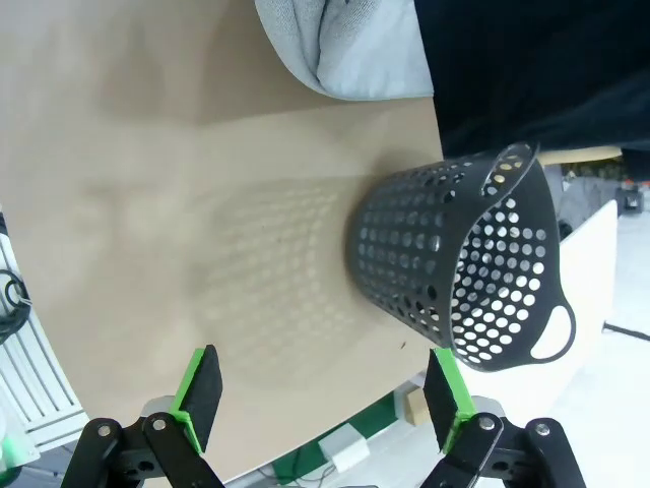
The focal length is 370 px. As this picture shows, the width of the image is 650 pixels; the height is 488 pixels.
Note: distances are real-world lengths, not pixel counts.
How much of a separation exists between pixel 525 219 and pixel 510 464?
1.389ft

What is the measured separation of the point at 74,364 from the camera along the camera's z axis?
0.318 meters

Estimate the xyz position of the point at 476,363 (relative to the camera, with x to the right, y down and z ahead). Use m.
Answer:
(0.171, 0.126, 0.377)

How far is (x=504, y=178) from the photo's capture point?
276 millimetres

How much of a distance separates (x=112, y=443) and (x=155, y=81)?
35.7cm

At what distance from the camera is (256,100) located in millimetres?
386

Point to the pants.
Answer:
(346, 46)

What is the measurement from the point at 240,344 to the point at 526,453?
14.90 inches

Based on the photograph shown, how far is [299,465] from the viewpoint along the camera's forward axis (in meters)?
1.328

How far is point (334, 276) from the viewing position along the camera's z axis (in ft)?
1.558

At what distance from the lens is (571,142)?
0.456 metres

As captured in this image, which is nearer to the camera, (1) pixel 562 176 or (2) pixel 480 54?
(2) pixel 480 54

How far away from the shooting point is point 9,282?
352 mm

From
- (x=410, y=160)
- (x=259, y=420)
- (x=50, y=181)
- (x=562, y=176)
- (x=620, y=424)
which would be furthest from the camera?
(x=562, y=176)

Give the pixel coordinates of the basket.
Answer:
(456, 275)

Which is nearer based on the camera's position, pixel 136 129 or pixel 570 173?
pixel 136 129

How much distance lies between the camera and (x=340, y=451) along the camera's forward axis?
130.8cm

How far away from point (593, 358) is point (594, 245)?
913 mm

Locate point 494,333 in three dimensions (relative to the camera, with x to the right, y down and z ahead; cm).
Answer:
(22.1, 10.8, 43.8)
